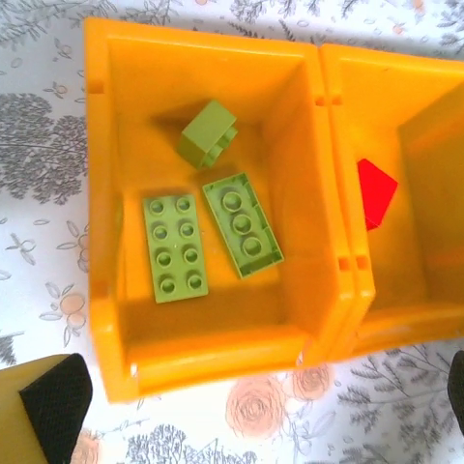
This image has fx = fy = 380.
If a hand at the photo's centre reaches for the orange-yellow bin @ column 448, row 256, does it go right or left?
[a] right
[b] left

a

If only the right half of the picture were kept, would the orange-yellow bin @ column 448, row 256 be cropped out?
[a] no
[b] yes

a

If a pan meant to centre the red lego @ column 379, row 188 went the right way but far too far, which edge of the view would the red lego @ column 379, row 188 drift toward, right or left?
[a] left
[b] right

a

